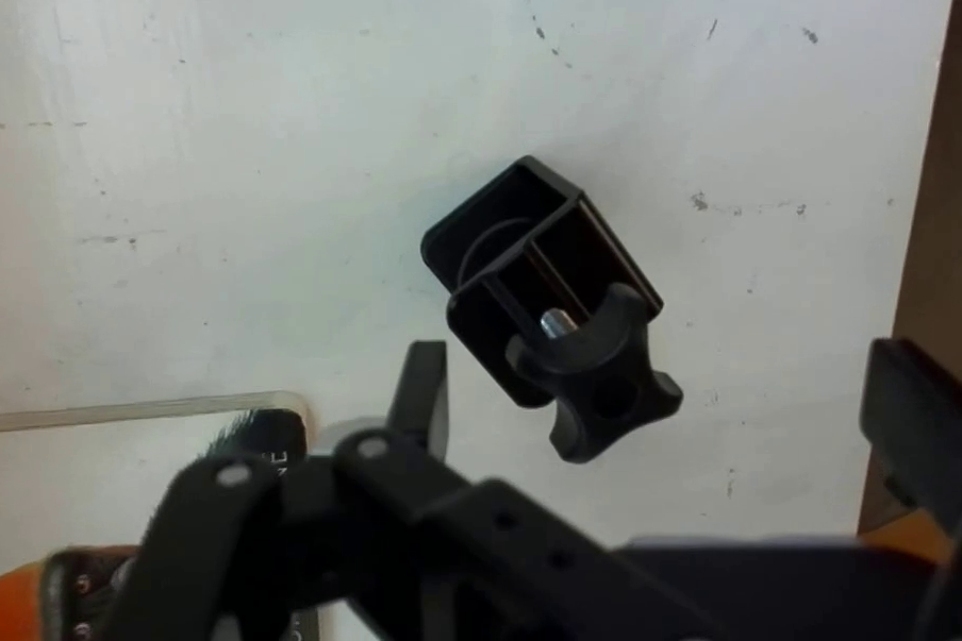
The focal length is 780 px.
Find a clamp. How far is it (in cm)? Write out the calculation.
Location: (550, 286)
Endpoints: (483, 367), (633, 259)
Size in pixels = sqrt((633 - 483)^2 + (367 - 259)^2) = 185 px
Actual size ≈ 5.4 cm
Depth = focal length * actual size / size in pixels = 780 * 5.4 / 185 = 22.8 cm
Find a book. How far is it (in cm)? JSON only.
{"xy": [95, 470], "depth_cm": 27.3}
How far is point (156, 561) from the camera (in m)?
0.09
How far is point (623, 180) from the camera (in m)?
0.29
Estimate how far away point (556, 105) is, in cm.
27.4
